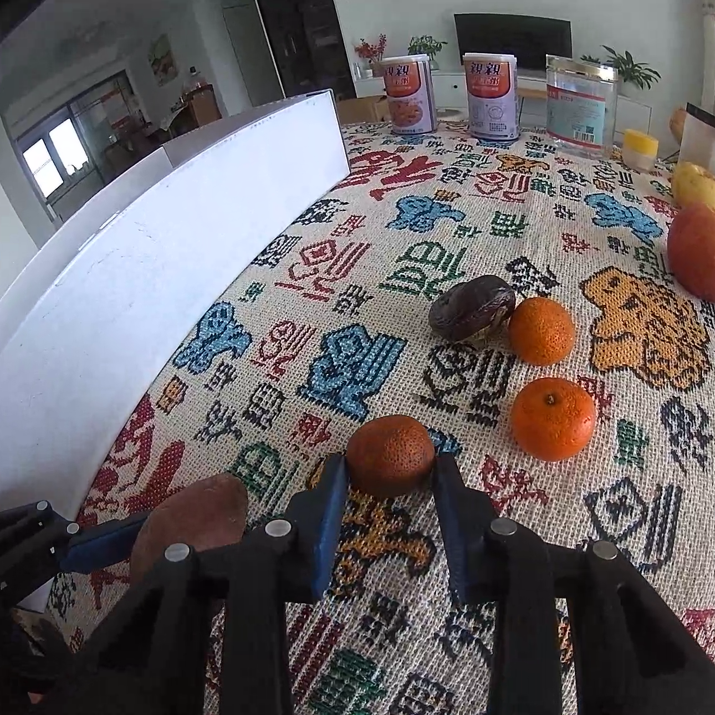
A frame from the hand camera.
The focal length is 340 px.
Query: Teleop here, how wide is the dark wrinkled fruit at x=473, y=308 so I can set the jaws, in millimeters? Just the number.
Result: 25
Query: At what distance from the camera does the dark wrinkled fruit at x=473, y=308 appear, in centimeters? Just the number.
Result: 13.9
